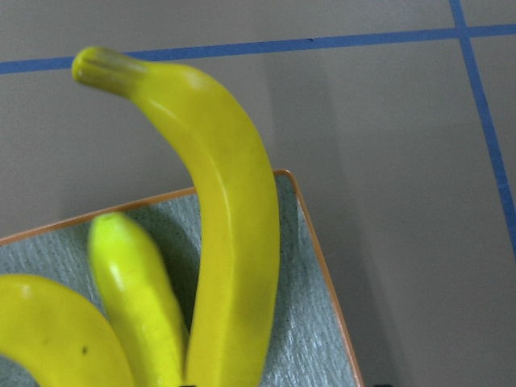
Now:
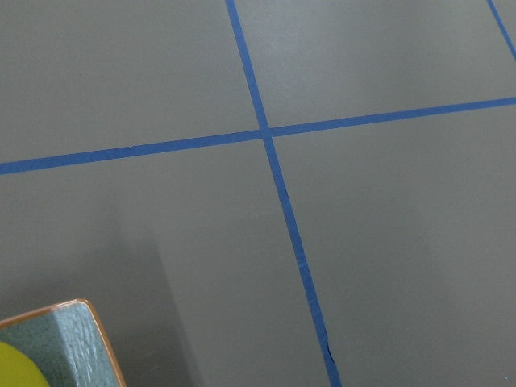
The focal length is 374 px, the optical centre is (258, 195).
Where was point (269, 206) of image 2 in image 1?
[465, 115]
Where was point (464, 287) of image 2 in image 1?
out of view
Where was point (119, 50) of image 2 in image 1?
out of view
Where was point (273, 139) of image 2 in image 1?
[471, 39]
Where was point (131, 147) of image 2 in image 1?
[313, 39]
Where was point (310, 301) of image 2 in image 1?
[511, 228]
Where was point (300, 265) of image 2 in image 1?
[500, 186]
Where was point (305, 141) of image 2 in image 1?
[510, 45]
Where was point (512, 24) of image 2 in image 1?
out of view
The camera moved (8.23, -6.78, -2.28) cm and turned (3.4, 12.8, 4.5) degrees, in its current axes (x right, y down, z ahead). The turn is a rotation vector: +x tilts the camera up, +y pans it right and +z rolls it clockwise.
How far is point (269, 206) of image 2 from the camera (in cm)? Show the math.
In image 1: (465, 115)
Lens distortion: small
Without the rotation = (465, 115) rotated by (-3.4, -12.8, -4.5) degrees = (360, 133)
Parallax in x = 360 − 269 = 91 px
Pixels from centre = 360 − 258 = 102 px
Depth = (focal length × move right − pixels from centre × move ahead) ÷ parallax = (374 × 8.23 − 102 × (-2.28)) ÷ 91 = (3078.02 − (-232.56)) ÷ 91 = 3310.58 ÷ 91 = 36.4 cm
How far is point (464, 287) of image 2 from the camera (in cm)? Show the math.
In image 1: out of view, so can't triangulate
Estimated depth ≈ 40.1 cm
